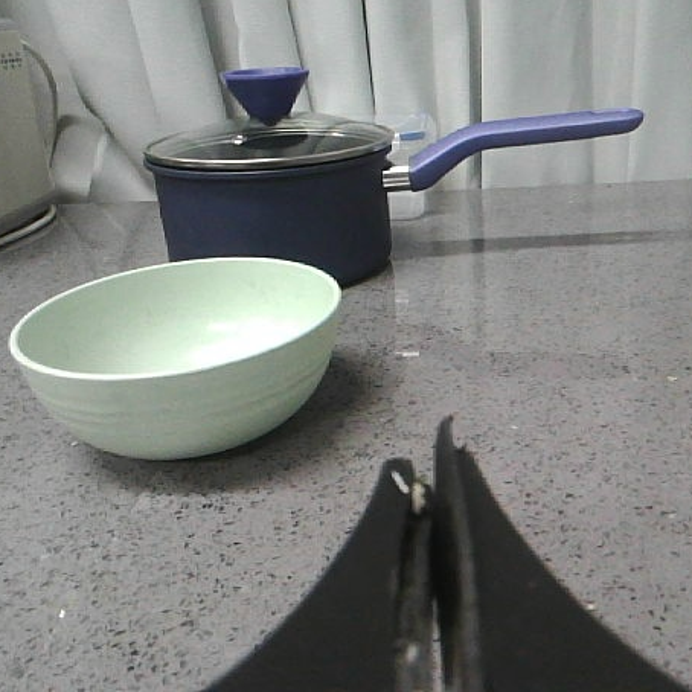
The picture puts the green bowl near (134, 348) at a depth of 36.8 centimeters.
The lateral shift required before the jaws line up with the green bowl is 14.0 centimeters left.
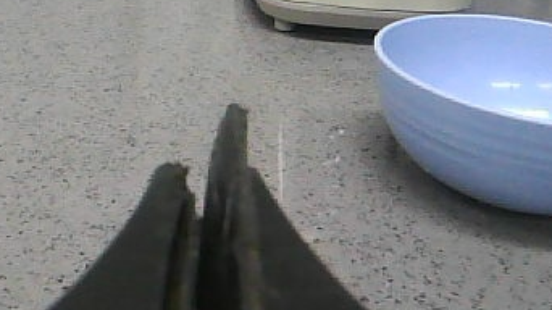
The picture puts the blue bowl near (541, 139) at a depth of 28.5 centimeters.
The lateral shift required before the jaws line up with the blue bowl is 11.9 centimeters right.
